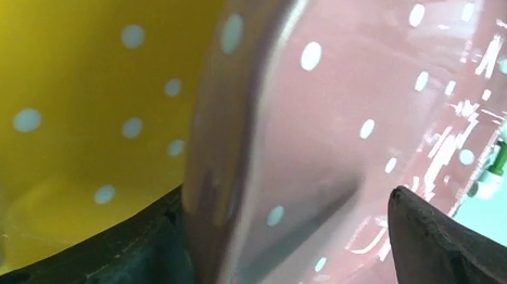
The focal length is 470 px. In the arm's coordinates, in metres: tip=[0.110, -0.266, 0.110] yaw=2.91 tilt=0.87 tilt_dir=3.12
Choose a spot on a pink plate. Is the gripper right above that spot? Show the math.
Pink plate: pixel (372, 57)
Spot straight below the gripper: (294, 191)
Gap right in the picture: about 0.020 m
Gap up in the picture: about 0.044 m
Picture right, in the arm's axes = (cos(yaw), sin(yaw)) = (cos(2.91), sin(2.91)) = (-0.973, 0.230)
Picture up, in the arm's axes = (-sin(yaw), cos(yaw)) = (-0.230, -0.973)
Move = gap right * picture right + gap up * picture up = 0.020 * (-0.973, 0.230) + 0.044 * (-0.230, -0.973) = (-0.030, -0.038) m
Goal = tip + move = (0.110, -0.266) + (-0.030, -0.038) = (0.080, -0.304) m
Length of the move = sqrt((-0.030)^2 + (-0.038)^2) = 0.048 m
Lined up (within 0.02 m)? 0.048 >= 0.02, so no
